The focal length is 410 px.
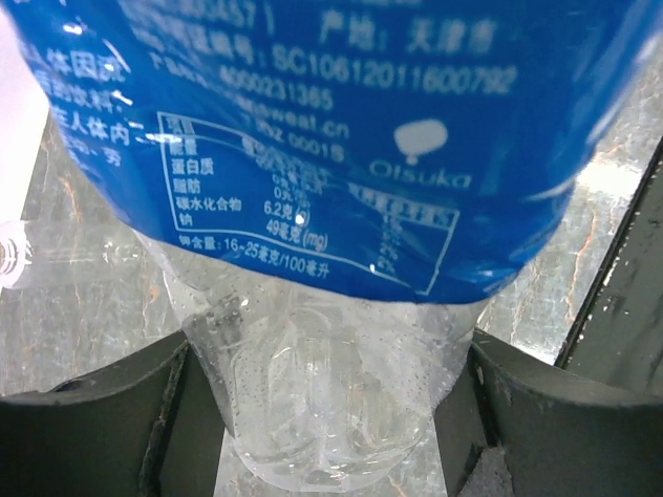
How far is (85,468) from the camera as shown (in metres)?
0.057

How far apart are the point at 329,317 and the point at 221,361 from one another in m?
0.031

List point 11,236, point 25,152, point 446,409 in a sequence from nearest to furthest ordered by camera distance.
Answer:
point 446,409
point 11,236
point 25,152

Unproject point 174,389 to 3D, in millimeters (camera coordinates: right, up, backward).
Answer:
(-33, -30, -87)

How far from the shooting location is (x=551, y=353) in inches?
14.34

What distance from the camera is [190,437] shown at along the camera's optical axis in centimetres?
9.2

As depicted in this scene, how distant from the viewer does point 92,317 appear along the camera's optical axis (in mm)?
556

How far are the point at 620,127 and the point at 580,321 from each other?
0.170m

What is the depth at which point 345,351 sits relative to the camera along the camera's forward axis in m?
0.085

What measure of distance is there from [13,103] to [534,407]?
2.369 feet

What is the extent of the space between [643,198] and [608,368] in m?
0.148

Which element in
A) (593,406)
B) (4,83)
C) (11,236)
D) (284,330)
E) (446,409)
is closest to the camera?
(593,406)

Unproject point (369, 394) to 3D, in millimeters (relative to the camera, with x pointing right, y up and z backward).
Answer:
(8, -32, -89)

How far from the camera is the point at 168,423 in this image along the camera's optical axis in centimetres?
8.3

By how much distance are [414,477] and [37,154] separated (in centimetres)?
65.1

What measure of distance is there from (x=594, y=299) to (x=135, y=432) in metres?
0.385

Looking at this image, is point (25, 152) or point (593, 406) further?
point (25, 152)

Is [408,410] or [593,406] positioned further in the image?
[408,410]

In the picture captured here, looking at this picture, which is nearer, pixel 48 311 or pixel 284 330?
pixel 284 330

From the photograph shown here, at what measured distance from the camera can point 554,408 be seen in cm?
6.2

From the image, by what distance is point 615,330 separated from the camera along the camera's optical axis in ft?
1.133

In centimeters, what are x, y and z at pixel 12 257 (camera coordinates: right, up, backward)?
(-30.7, -0.9, -39.5)

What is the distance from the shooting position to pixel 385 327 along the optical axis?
82mm
